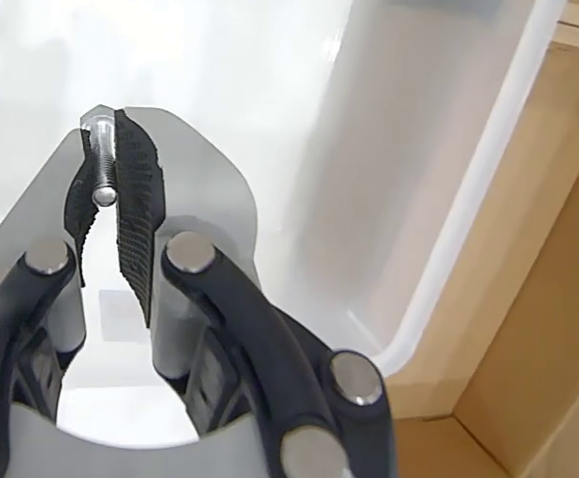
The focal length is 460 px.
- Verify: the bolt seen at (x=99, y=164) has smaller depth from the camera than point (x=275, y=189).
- Yes
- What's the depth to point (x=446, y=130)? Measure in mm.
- 196 millimetres
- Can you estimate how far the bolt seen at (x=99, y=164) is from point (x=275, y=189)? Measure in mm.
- 163 millimetres
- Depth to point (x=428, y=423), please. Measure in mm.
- 454 millimetres
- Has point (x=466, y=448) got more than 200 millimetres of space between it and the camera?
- Yes
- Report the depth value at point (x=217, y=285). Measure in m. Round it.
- 0.08 metres
